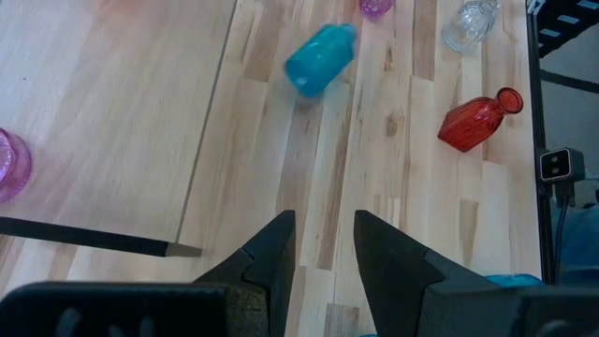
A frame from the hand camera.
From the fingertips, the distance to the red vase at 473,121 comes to 40.1 centimetres.
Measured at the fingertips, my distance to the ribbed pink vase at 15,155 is 25.4 centimetres.
